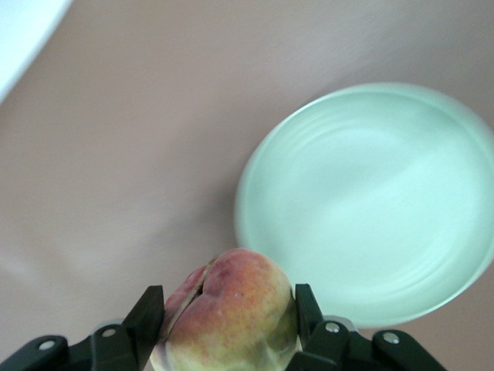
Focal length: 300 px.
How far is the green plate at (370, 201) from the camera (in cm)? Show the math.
Physical size ≈ 23.4 cm
Edges: (364, 85), (364, 327)
Apparent size = 327 - 85 = 242 px
Distance = focal length × physical size / apparent size = 300 × 23.4 / 242 = 29.0 cm
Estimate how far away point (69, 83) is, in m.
0.299
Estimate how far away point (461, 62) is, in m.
0.245
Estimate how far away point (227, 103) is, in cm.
28.2
